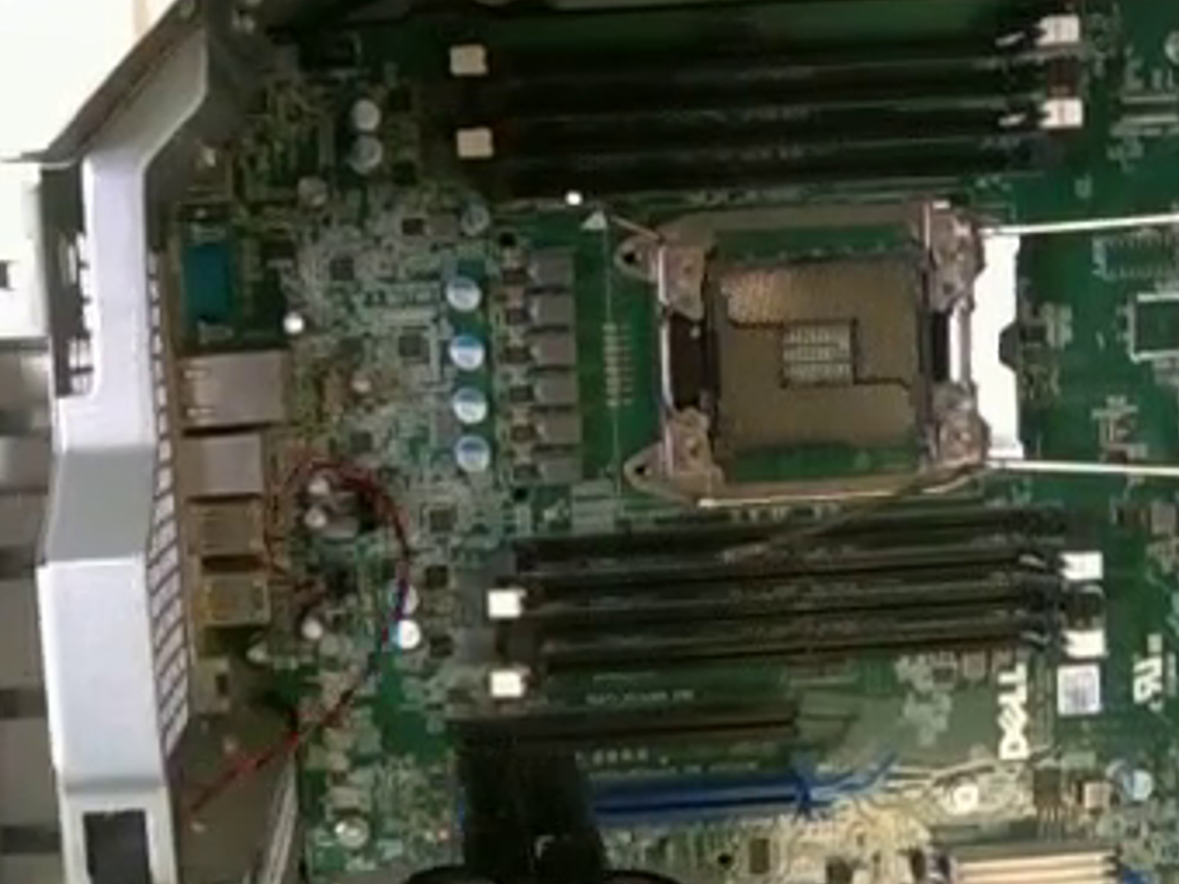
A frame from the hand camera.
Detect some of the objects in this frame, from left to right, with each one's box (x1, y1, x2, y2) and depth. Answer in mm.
blue plastic part: [180, 236, 239, 326]; 351 mm
blue plastic part: [590, 759, 895, 825]; 359 mm

